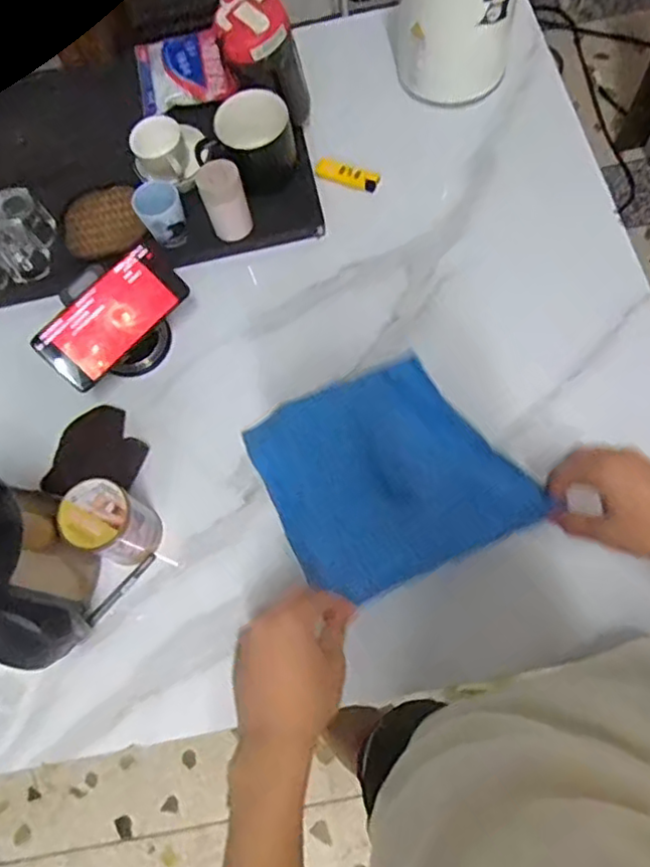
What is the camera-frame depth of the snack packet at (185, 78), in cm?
86.9
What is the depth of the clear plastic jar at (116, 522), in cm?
64.7
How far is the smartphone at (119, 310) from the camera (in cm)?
69.5
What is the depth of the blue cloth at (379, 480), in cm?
60.4
